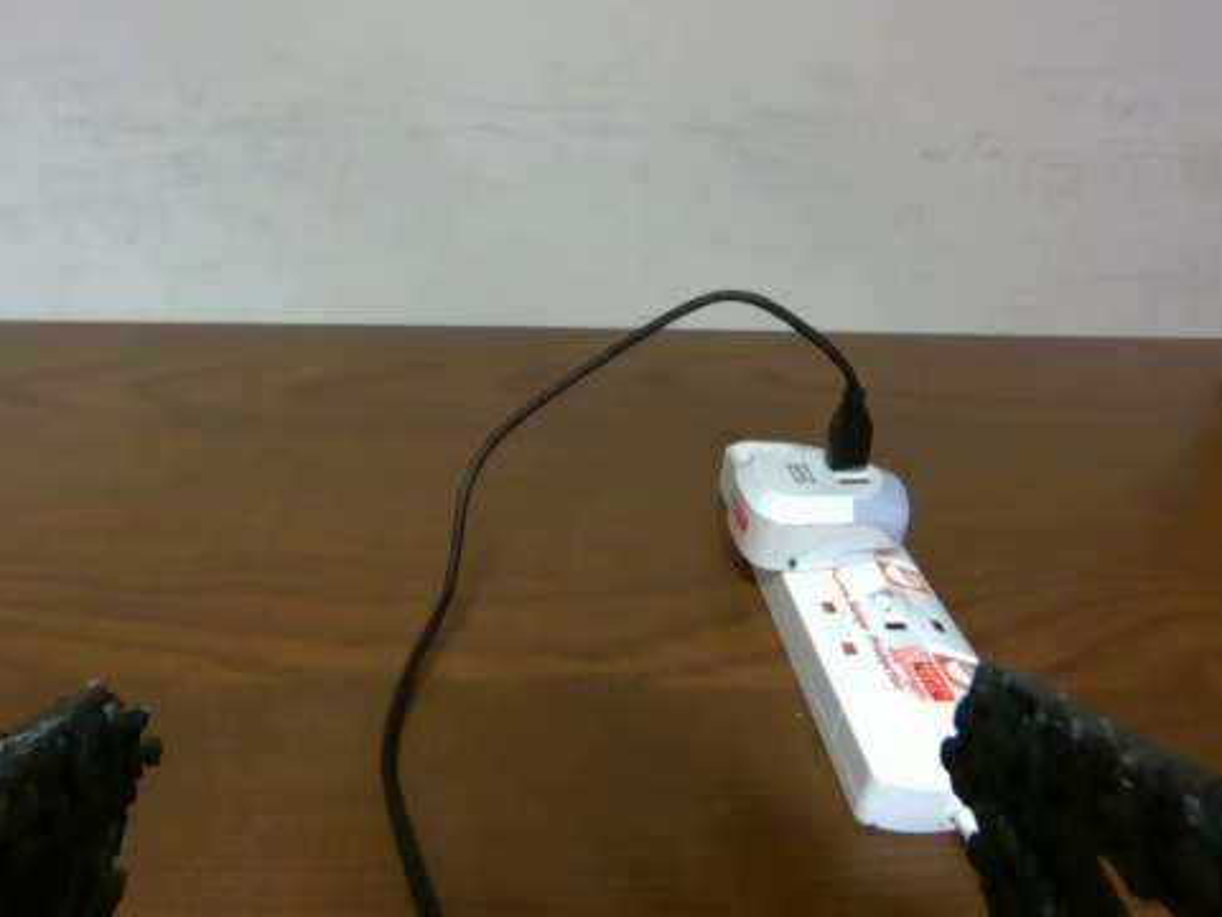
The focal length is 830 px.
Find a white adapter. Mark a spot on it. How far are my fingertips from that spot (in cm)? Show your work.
Where the fingertips would meet: at (518, 758), depth ≈ 9.5 cm
White adapter: at (879, 653), depth ≈ 29.6 cm
Ahead = object depth - fingertip depth = 29.6 - 9.5 = 20.1 cm
Right of the fingertips ≈ 12.9 cm
Down from the fingertips ≈ 3.7 cm
Distance = √(ahead² + right² + down²) = √(20.1² + 12.9² + 3.7²) = 24.2 cm
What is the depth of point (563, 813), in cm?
26.9
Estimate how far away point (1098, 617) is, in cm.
35.3
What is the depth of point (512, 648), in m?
0.333
